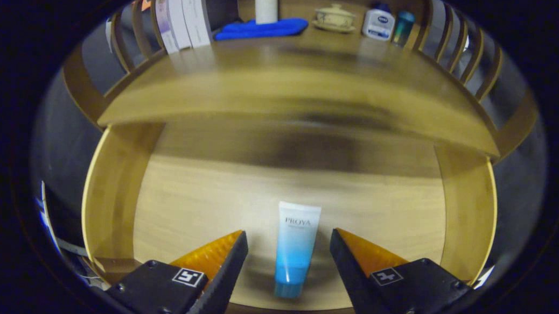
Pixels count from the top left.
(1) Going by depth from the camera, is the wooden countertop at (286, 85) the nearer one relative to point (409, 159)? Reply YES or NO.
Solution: YES
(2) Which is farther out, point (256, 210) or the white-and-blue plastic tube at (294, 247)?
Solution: Point (256, 210) is more distant.
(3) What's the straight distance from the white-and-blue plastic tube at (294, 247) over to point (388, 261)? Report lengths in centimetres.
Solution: roughly 9.1 centimetres
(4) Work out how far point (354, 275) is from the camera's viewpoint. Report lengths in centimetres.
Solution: It's about 7.3 centimetres away.
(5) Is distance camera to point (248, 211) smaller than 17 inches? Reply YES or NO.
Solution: YES
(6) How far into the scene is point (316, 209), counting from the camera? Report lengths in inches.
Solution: About 6.7 inches from the camera.
